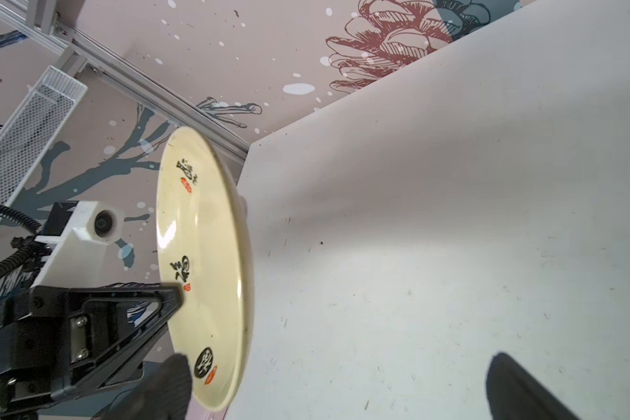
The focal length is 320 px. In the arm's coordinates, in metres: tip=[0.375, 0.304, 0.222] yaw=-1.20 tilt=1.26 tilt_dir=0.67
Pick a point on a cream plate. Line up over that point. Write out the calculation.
Cream plate: pixel (201, 220)
Where the gripper would land: (541, 415)
Offset right in the picture ≈ -0.115 m
Offset up in the picture ≈ 0.096 m
Picture right, in the arm's axes = (cos(yaw), sin(yaw)) = (cos(-1.20), sin(-1.20)) = (0.362, -0.932)
Picture up, in the arm's axes = (-sin(yaw), cos(yaw)) = (0.932, 0.362)
Move = offset right × picture right + offset up × picture up = -0.115 × (0.362, -0.932) + 0.096 × (0.932, 0.362) = (0.048, 0.142) m
Goal = tip + move = (0.375, 0.304) + (0.048, 0.142) = (0.423, 0.446) m
Length of the move = √(0.048² + 0.142²) = 0.150 m
Lined up already (within 0.02 m)? 0.150 ≥ 0.02, so no
